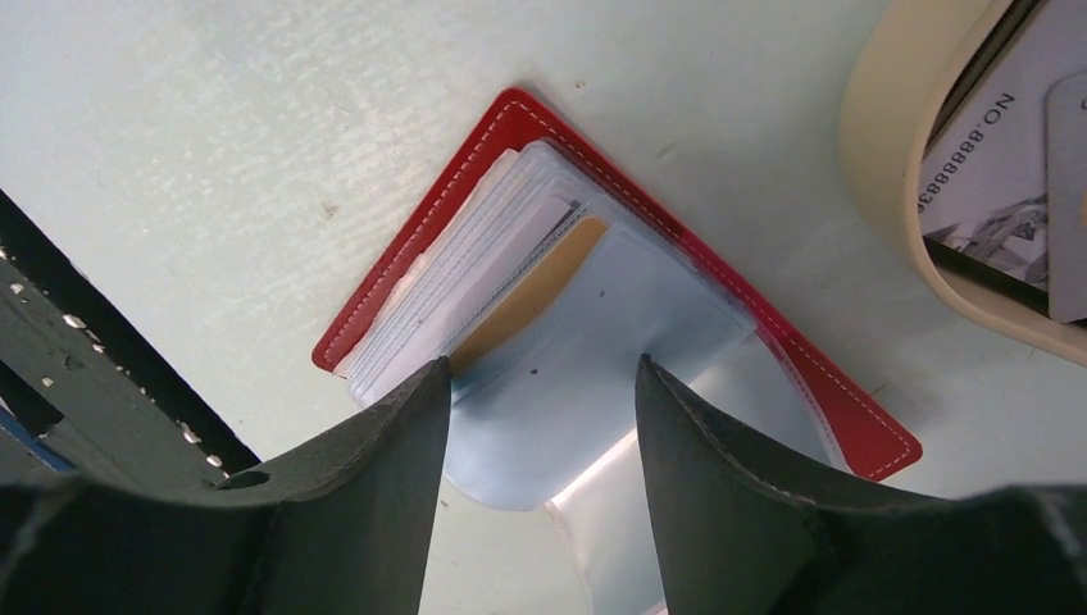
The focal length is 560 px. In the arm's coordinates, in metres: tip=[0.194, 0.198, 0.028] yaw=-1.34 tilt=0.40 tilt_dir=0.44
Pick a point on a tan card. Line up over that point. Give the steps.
Tan card: at (533, 295)
Where the gripper would land: (542, 370)
Error right in the image ≈ -0.003 m
Error up in the image ≈ 0.024 m
Image right, in the arm's axes = (cos(yaw), sin(yaw)) = (cos(-1.34), sin(-1.34)) = (0.229, -0.973)
Image up, in the arm's axes = (-sin(yaw), cos(yaw)) = (0.973, 0.229)
Move = error right * image right + error up * image up = -0.003 * (0.229, -0.973) + 0.024 * (0.973, 0.229) = (0.023, 0.008) m
New position = tip + move = (0.194, 0.198) + (0.023, 0.008) = (0.217, 0.206) m
Length of the move = sqrt(0.023^2 + 0.008^2) = 0.024 m
Lined up before the move (within 0.02 m)? 0.024 >= 0.02, so no
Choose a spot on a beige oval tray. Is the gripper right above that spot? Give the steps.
Beige oval tray: at (929, 35)
Where the gripper would land: (542, 370)
Error right in the image ≈ 0.067 m
Error up in the image ≈ 0.083 m
Image right, in the arm's axes = (cos(yaw), sin(yaw)) = (cos(-1.34), sin(-1.34)) = (0.229, -0.973)
Image up, in the arm's axes = (-sin(yaw), cos(yaw)) = (0.973, 0.229)
Move = error right * image right + error up * image up = 0.067 * (0.229, -0.973) + 0.083 * (0.973, 0.229) = (0.096, -0.046) m
New position = tip + move = (0.194, 0.198) + (0.096, -0.046) = (0.290, 0.152) m
Length of the move = sqrt(0.096^2 + (-0.046)^2) = 0.106 m
Lined up (within 0.02 m)? 0.106 >= 0.02, so no
